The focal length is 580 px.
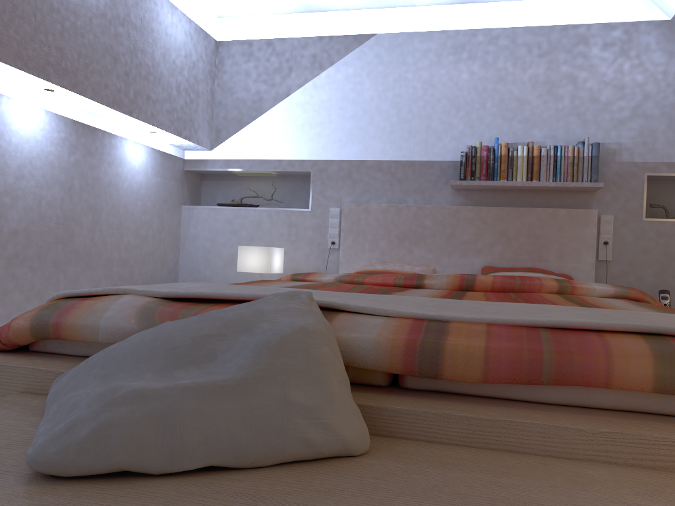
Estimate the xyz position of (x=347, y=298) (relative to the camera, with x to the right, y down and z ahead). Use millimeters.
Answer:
(24, 112, 1455)

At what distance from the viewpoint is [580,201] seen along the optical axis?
12.4 feet

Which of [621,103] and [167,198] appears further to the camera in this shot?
[167,198]

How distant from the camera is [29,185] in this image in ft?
9.72

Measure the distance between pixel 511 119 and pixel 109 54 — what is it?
2.51 m

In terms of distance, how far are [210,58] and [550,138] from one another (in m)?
2.49

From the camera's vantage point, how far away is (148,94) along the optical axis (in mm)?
3567

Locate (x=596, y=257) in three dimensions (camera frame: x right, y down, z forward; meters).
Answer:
(1.66, 0.03, 3.75)

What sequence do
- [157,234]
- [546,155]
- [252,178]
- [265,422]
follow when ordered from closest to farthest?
1. [265,422]
2. [546,155]
3. [157,234]
4. [252,178]

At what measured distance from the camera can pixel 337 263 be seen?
4159mm

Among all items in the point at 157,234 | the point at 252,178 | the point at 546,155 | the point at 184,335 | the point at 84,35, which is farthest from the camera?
the point at 252,178

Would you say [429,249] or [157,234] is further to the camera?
[157,234]

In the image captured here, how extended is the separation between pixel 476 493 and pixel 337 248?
11.1ft

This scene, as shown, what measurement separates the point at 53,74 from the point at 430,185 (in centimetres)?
237

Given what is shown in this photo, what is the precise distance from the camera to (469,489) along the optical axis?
0.79m

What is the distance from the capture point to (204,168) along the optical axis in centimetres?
442

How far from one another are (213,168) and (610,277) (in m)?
2.87

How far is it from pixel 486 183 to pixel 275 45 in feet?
6.13

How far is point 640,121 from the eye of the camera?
370cm

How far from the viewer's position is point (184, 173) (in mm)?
4482

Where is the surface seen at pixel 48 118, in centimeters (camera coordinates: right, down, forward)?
(-152, -70, 307)

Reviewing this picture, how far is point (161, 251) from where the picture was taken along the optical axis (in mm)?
4209

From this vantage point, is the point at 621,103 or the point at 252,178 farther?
the point at 252,178
